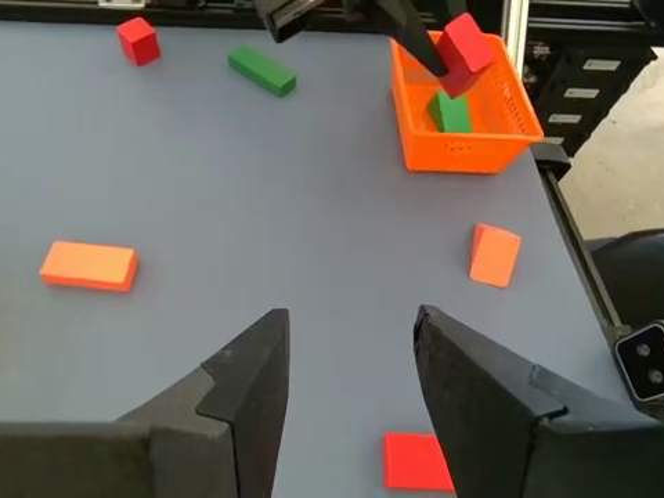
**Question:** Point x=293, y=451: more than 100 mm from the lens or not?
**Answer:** Yes

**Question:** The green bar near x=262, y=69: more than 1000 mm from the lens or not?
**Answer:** No

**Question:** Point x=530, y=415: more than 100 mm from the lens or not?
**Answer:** No

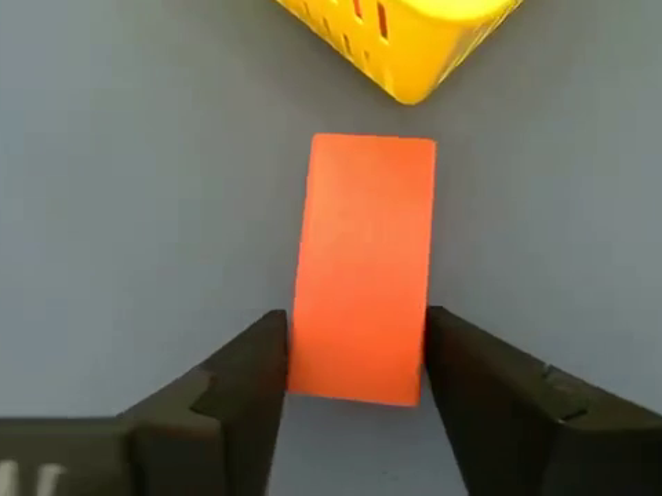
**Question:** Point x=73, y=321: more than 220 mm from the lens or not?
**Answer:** No

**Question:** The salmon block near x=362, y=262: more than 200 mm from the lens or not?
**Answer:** No

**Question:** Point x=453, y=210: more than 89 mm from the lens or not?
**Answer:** Yes

